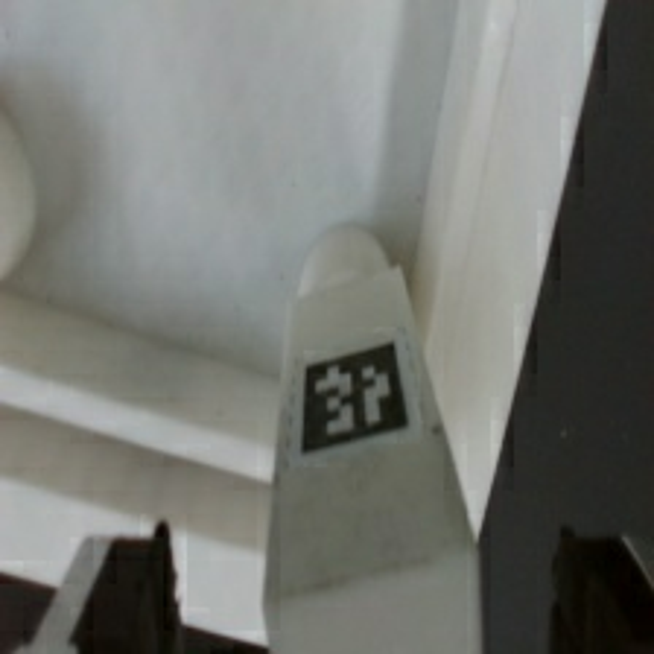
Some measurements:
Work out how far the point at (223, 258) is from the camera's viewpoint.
It's about 6.0 inches away.

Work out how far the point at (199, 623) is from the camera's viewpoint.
It's about 6.0 inches away.

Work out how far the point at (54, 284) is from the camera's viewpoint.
It's about 6.0 inches away.

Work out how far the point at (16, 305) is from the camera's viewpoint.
It's about 6.0 inches away.

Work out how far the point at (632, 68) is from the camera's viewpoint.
It's about 5.6 inches away.

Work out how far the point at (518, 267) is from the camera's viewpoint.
It's about 5.0 inches away.

